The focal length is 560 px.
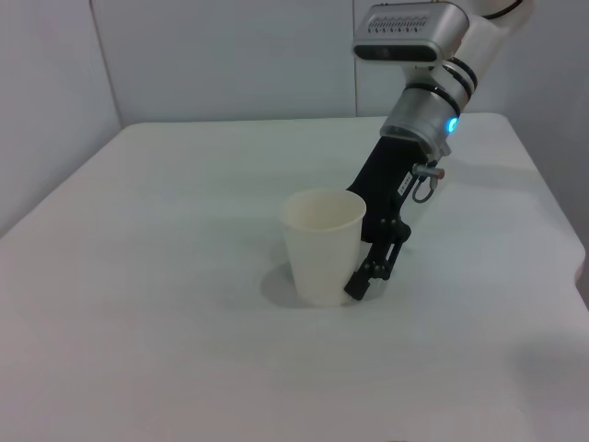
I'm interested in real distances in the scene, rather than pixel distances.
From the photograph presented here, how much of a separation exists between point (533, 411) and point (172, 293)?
0.300 m

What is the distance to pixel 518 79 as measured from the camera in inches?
31.97

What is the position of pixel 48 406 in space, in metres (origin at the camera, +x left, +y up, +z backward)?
(0.166, -0.126, -0.391)

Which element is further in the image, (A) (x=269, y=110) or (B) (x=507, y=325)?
(A) (x=269, y=110)

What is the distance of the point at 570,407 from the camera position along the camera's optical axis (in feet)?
1.189

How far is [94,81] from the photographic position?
0.844m

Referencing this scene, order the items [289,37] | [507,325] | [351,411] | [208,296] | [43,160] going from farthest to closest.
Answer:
[289,37]
[43,160]
[208,296]
[507,325]
[351,411]

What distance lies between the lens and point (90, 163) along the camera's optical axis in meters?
0.786

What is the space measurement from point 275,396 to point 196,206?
1.022 feet

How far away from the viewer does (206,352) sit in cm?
42.9

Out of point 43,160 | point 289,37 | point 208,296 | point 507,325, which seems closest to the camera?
point 507,325

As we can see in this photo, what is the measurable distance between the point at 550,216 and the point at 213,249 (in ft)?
1.131

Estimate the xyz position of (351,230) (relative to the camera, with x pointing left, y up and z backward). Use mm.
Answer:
(-48, -6, -430)

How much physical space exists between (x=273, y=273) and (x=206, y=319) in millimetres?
85

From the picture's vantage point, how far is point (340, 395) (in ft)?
1.257

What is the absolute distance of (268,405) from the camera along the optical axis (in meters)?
0.379

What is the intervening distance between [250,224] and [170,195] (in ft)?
0.431

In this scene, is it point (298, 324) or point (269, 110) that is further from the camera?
point (269, 110)

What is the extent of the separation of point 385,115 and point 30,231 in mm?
531

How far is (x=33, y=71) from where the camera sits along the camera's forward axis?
69.9cm

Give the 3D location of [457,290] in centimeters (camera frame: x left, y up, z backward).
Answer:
(-14.4, -5.7, -47.7)

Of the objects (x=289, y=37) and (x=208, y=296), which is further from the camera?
(x=289, y=37)

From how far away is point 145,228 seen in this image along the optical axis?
0.608m
